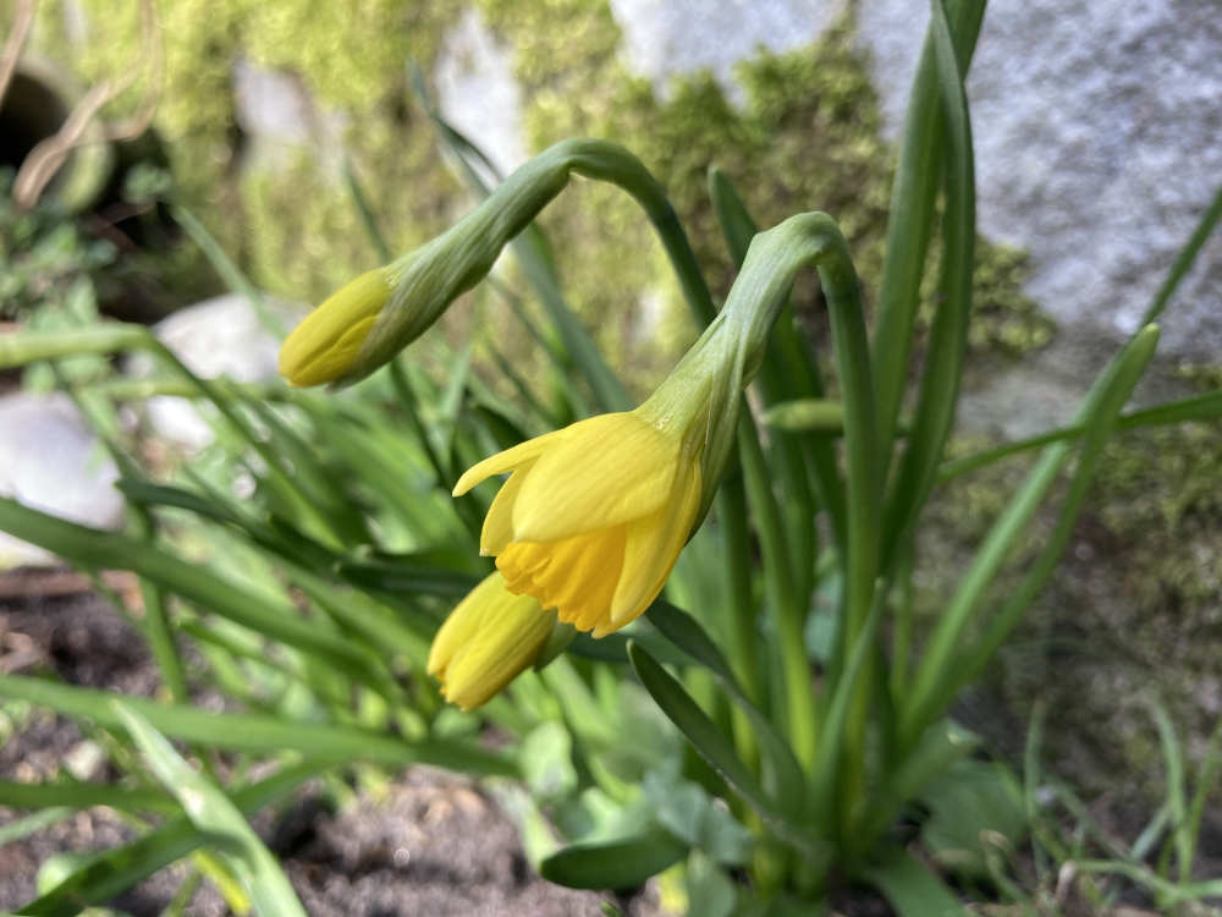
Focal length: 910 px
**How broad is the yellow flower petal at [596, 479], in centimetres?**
2.0 cm.

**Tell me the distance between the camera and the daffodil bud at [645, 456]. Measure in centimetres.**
16.9 cm.

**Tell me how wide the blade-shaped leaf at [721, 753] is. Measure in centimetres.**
0.7 cm.

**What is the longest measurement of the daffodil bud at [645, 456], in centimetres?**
9.1 cm.

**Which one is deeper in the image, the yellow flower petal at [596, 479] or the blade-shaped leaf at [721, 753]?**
The blade-shaped leaf.

